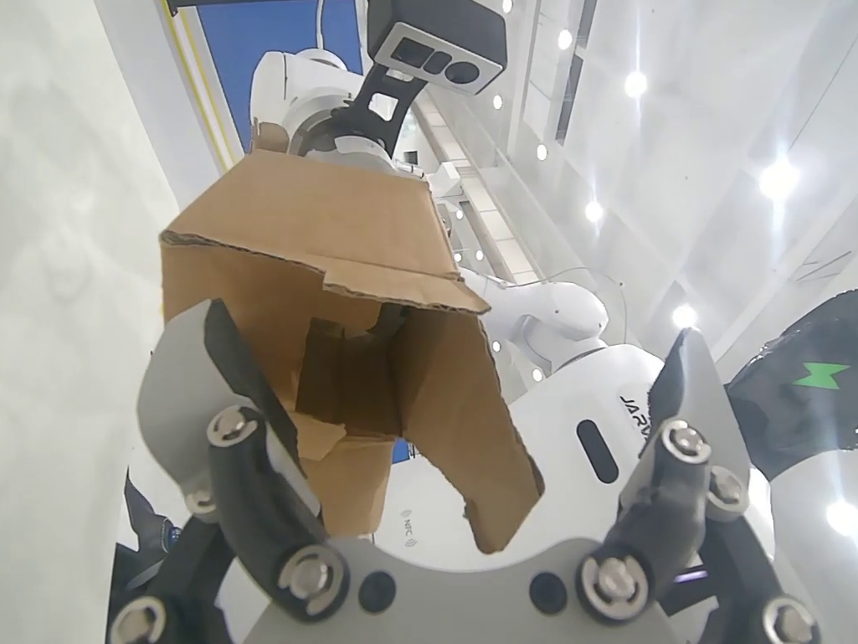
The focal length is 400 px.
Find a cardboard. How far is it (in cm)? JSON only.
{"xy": [334, 270], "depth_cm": 10.9}
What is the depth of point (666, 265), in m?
4.56
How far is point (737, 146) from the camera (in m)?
3.64
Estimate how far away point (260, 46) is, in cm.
240.3
